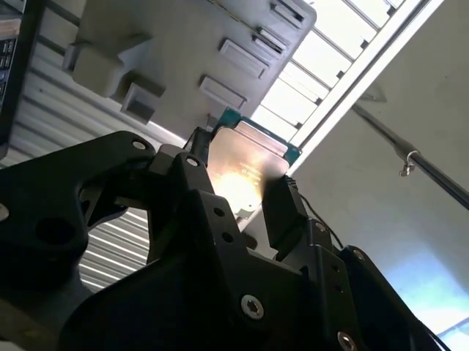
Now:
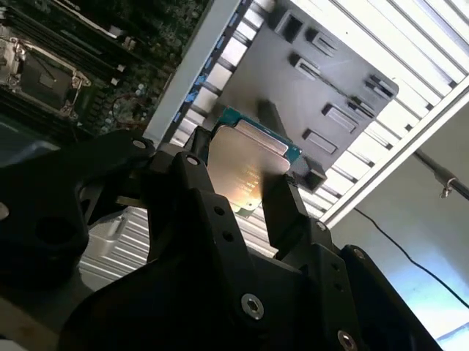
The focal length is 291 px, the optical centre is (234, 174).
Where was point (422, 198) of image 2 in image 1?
[407, 190]
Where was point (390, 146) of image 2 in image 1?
[320, 101]
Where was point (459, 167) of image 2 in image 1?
[445, 156]
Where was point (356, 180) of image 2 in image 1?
hidden
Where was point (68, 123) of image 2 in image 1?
out of view
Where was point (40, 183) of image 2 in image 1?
on the gripper
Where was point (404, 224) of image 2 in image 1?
[389, 218]
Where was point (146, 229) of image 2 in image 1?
hidden
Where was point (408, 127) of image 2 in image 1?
[340, 74]
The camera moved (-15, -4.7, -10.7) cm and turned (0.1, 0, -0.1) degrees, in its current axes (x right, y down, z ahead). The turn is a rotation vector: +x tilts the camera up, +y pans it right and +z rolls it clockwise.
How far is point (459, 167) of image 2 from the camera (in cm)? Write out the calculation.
In image 1: (445, 156)
Lens distortion: small
Corrected for the turn = (445, 156) rotated by (-0.1, 0, 0.1) degrees = (445, 157)
Disparity in x = 445 - 459 = -14 px
Pixels from centre = 445 - 234 = 211 px
Depth = (focal length · move right - pixels from centre · move ahead) / disparity = (291 · (-15) - 211 · (-10.7)) / (-14) = (-4365 - (-2257.7)) / (-14) = -2107.3 / (-14) = 150.5 cm
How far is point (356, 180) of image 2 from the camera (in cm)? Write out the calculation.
In image 1: hidden, so can't triangulate
Depth by eye ≈ 51.0 cm
